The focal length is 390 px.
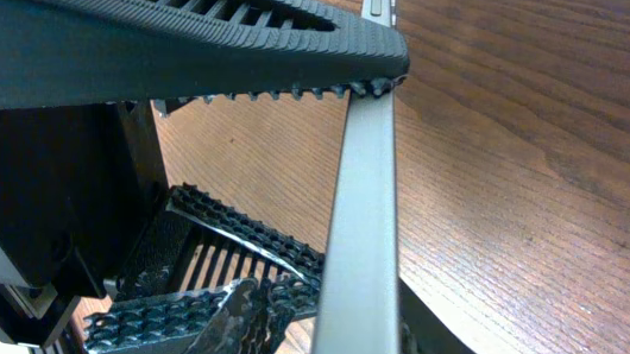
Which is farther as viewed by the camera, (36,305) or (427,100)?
(427,100)

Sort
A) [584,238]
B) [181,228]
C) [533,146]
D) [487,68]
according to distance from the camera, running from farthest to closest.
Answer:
1. [487,68]
2. [533,146]
3. [584,238]
4. [181,228]

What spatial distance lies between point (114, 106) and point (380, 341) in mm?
91

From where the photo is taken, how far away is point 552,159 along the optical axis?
0.694 ft

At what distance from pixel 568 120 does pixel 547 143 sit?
1.6 centimetres

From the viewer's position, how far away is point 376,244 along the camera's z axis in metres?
0.07

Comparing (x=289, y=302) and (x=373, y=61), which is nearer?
(x=373, y=61)

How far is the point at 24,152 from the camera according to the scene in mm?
76

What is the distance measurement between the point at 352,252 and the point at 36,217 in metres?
0.07

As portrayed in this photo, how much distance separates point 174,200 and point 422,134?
17.2 cm

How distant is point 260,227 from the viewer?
0.466 feet

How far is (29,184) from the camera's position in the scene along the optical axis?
0.08 metres

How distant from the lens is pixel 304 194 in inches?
11.91

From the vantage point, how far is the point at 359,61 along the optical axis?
0.07 meters

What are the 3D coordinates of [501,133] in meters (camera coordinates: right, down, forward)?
(0.110, -0.026, 0.229)

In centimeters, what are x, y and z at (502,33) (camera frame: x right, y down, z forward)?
(11.7, -9.0, 24.1)

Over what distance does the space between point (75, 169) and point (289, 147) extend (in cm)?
23.1

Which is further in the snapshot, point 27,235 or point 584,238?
point 584,238

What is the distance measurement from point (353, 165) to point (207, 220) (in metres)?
0.08

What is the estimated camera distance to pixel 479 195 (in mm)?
229

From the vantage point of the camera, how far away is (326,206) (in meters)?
0.29

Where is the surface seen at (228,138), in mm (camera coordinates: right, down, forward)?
(-83, -37, 368)

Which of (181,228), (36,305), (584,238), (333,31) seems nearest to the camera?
(333,31)
